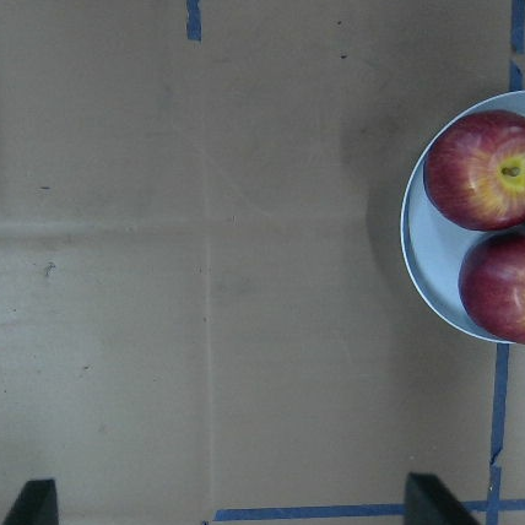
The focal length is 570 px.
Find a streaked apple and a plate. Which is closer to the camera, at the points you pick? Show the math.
Streaked apple: at (492, 164), depth ≈ 35.0 cm
Plate: at (434, 244), depth ≈ 41.7 cm
Compare the depths: 35.0 < 41.7
Closer: streaked apple
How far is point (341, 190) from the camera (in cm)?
42.1
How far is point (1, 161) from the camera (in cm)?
41.8
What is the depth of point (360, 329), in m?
0.438
